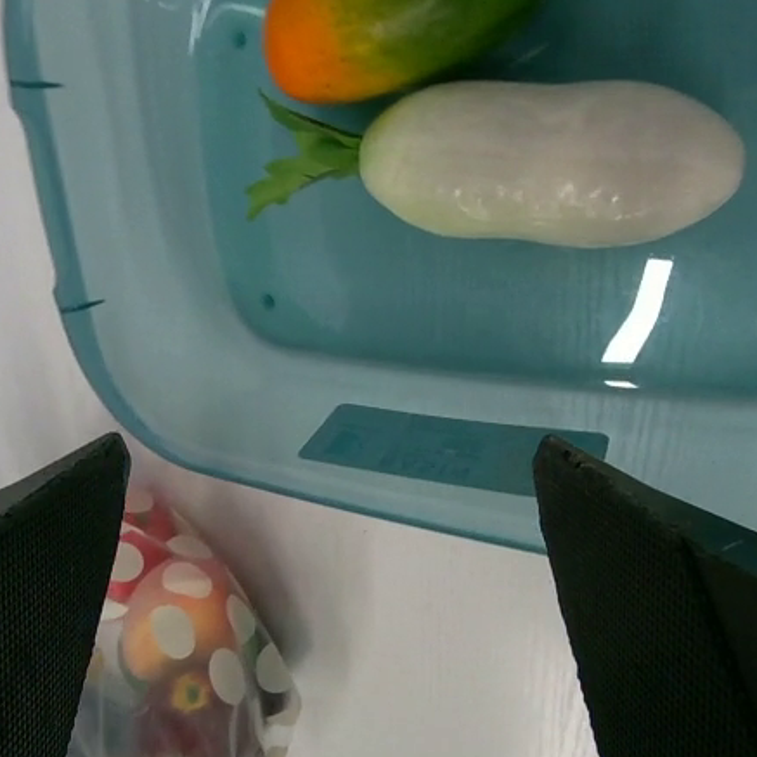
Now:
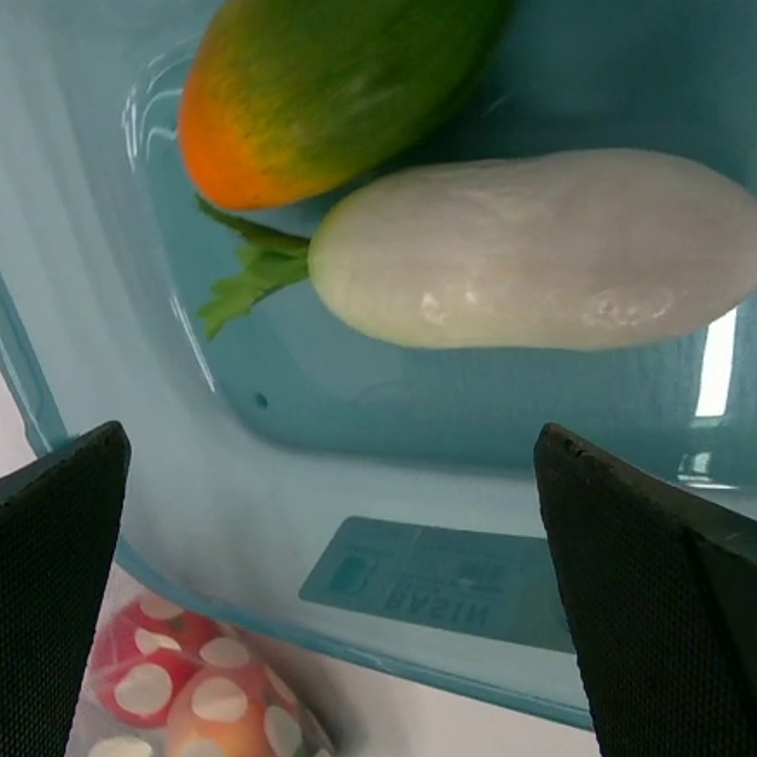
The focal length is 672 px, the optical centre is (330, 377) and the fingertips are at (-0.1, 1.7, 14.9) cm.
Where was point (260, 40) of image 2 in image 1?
out of view
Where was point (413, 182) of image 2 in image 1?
[465, 89]
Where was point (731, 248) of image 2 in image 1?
[711, 165]
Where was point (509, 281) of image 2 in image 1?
[536, 175]
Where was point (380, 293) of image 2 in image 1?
[425, 176]
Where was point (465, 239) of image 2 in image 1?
[506, 136]
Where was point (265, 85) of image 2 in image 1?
out of view
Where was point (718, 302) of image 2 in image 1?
[697, 206]
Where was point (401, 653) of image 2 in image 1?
[390, 498]
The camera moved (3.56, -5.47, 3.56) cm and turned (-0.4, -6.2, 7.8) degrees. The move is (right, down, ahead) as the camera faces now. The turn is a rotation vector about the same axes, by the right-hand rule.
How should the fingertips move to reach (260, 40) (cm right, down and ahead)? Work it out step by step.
Same point in image 1: out of view, so can't triangulate
Depth ≈ 19.0 cm
Right of the camera = (x - centre x) * depth / focal length = (260 - 330) * 19.0 / 672 = -2.0 cm
Down from the camera = (y - centre y) * depth / focal length = (40 - 377) * 19.0 / 672 = -9.5 cm
From the fingertips = (right, down, depth) - fingertips = (-2.0, -9.5, 19.0) - (-0.1, 1.7, 14.9) = (-1.9, -11.2, 4.1) cm
Between the fingers? no
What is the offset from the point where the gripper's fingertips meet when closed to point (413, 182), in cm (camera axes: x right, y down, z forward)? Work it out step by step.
Same point in image 1: (465, 89)
Lens distortion: small
Without the rotation = (465, 89) rotated by (0.4, 6.2, -7.8) degrees = (501, 55)
Shift in y = 55 - 182 = -127 px
Pixels from centre = 55 - 377 = -322 px
Depth = (focal length * move down - pixels from centre * move ahead) / shift = (672 * (-5.47) - (-322) * 3.56) / (-127) = (-3675.84 - (-1146.32)) / (-127) = -2529.52 / (-127) = 19.9 cm
Right of the camera = (x - centre x) * depth / focal length = (413 - 330) * 19.9 / 672 = 2.5 cm
Down from the camera = (y - centre y) * depth / focal length = (182 - 377) * 19.9 / 672 = -5.8 cm
From the fingertips = (right, down, depth) - fingertips = (2.5, -5.8, 19.9) - (-0.1, 1.7, 14.9) = (2.6, -7.5, 5.0) cm
Between the fingers? no
